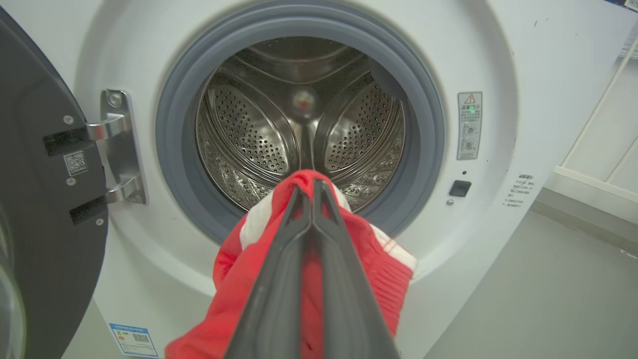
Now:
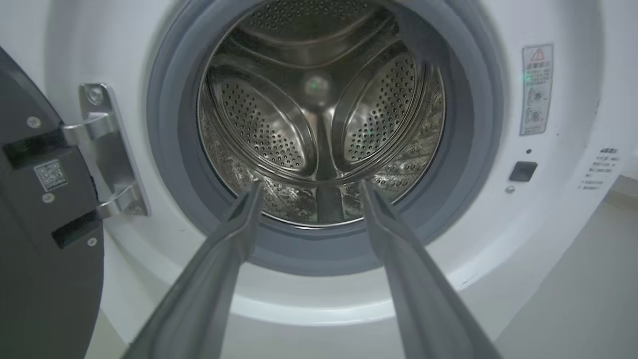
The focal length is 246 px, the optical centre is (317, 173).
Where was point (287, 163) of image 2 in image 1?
[271, 167]
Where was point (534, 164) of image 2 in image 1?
[469, 183]
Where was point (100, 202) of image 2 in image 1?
[108, 189]
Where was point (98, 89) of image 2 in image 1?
[118, 95]
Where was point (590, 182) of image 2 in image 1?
[512, 201]
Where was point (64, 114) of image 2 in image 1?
[86, 114]
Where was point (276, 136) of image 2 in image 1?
[263, 142]
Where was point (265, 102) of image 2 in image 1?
[255, 110]
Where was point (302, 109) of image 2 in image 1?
[288, 119]
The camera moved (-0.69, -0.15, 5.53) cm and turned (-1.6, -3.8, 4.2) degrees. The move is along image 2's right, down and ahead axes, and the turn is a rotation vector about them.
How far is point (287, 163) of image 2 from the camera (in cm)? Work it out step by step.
Same point in image 1: (271, 167)
Lens distortion: small
Corrected for the turn = (271, 167) rotated by (1.6, 3.8, -4.2) degrees = (287, 163)
Parallax in x = 287 − 287 = 0 px, too small to triangulate
Estimated depth ≈ 68.0 cm
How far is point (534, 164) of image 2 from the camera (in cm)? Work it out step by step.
Same point in image 1: (469, 183)
Lens distortion: too large to triangulate
Estimated depth ≈ 24.4 cm
